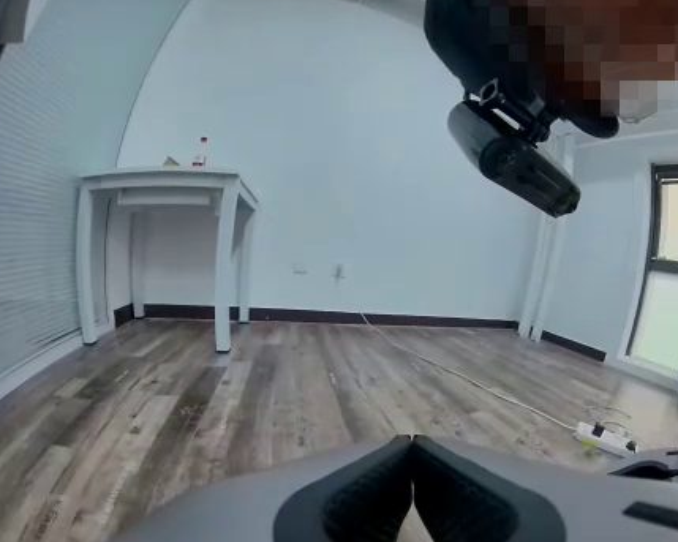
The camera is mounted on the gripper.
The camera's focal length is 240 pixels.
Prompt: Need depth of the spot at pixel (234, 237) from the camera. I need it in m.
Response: around 1.53 m

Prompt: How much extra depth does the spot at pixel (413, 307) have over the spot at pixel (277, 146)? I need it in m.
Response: around 0.24 m

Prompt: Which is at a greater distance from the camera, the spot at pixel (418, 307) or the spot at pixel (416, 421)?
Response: the spot at pixel (418, 307)

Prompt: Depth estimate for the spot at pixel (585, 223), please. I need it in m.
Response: around 1.39 m

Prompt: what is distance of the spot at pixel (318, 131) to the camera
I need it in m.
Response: around 1.58 m

